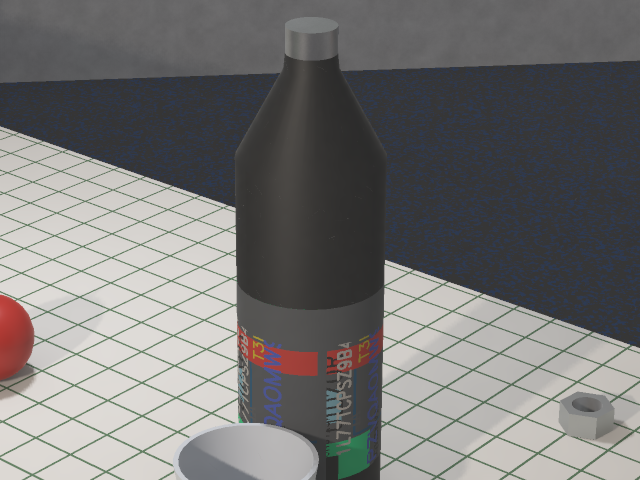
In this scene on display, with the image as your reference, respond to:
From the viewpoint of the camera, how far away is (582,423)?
123.9cm

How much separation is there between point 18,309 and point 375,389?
306 mm

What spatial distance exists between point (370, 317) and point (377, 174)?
0.291 ft

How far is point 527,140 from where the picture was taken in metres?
4.30

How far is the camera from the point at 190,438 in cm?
108.8

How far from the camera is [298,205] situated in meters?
1.04

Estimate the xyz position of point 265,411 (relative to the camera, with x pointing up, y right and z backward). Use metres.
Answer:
(-0.102, -0.032, -1.105)

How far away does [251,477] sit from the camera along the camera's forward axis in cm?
111.1

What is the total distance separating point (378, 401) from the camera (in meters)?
1.13

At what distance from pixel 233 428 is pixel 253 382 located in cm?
3.0

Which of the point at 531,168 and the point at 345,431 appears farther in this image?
the point at 531,168

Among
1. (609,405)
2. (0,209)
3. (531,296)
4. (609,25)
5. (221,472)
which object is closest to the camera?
(221,472)

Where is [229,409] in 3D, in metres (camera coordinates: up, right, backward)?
(-0.116, -0.062, -1.276)

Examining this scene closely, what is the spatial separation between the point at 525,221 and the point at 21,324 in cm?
266.7

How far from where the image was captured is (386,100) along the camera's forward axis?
4.54m

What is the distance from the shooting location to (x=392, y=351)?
1.35 meters

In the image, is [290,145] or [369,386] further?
[369,386]
